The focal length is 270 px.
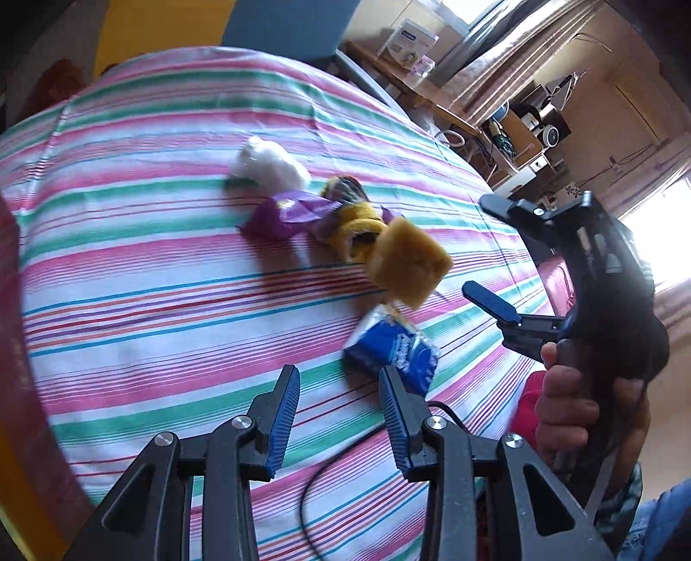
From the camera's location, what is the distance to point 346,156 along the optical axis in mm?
309

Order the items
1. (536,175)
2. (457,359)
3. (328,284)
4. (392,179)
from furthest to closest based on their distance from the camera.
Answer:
1. (536,175)
2. (392,179)
3. (457,359)
4. (328,284)

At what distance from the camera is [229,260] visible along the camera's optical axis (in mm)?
186

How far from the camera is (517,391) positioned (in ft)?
0.97

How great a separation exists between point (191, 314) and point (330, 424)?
0.397ft

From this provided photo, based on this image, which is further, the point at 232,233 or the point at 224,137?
the point at 224,137

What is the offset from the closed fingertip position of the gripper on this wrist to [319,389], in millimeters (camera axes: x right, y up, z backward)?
(-14, -28, -49)

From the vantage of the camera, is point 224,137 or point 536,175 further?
point 536,175

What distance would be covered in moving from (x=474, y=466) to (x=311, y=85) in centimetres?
43.4

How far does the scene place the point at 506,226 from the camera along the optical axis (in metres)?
0.53

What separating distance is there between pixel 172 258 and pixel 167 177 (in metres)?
0.09

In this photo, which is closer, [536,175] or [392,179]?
[392,179]

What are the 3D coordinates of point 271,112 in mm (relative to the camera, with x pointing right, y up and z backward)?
(-85, 235, -262)

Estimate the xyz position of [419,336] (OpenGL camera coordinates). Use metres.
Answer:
(0.064, -0.029, -0.206)

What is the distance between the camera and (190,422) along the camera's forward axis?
129mm

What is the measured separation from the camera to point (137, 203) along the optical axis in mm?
159

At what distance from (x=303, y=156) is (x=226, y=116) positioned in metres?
0.11

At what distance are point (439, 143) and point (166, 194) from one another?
58.4 centimetres

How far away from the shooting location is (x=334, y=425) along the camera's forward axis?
0.566ft

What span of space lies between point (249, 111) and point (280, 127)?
4.6 cm

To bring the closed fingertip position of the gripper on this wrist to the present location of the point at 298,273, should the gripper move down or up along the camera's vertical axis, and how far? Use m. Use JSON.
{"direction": "up", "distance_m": 0.057}

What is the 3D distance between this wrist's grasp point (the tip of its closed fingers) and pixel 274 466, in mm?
67

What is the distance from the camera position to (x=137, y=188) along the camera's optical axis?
16.2 centimetres

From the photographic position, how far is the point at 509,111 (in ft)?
4.29

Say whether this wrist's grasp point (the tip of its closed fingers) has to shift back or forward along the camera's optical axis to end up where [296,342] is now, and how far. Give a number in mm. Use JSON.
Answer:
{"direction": "forward", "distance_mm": 56}

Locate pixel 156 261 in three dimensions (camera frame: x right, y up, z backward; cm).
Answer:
(-13.0, 2.8, -15.5)

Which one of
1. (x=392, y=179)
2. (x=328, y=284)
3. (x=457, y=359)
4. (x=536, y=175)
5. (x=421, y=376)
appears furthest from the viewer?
(x=536, y=175)
